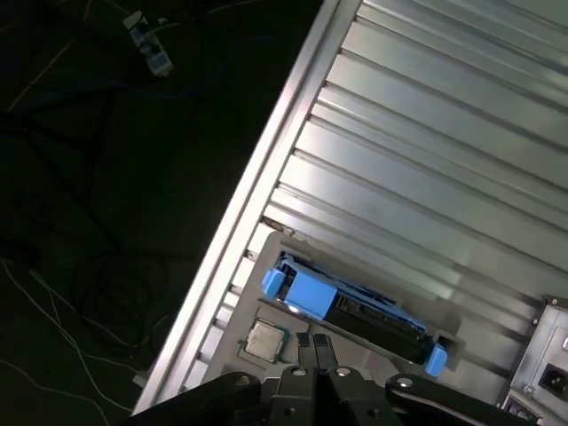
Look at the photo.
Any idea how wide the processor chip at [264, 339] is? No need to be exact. about 35 mm
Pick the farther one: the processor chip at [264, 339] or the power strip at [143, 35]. the power strip
